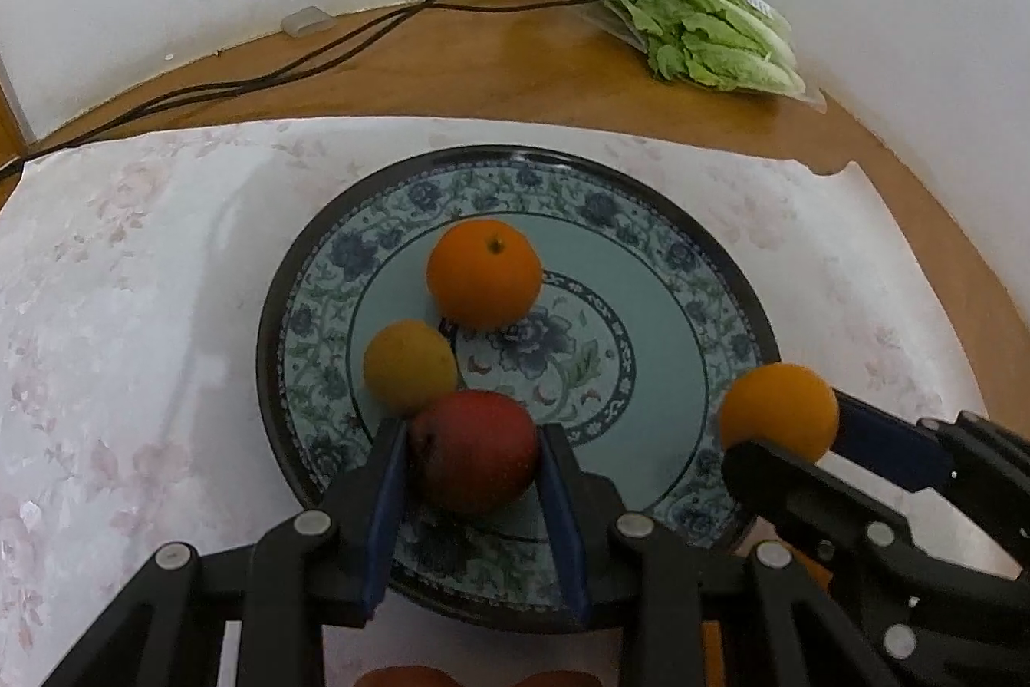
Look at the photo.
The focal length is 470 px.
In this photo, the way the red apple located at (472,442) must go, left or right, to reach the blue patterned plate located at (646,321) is right.
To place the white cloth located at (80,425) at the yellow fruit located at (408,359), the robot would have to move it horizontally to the right in the image.
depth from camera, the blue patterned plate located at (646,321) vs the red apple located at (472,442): farther
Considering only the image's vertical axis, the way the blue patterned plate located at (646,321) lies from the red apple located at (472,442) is up.
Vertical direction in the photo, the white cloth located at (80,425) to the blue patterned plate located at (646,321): up.
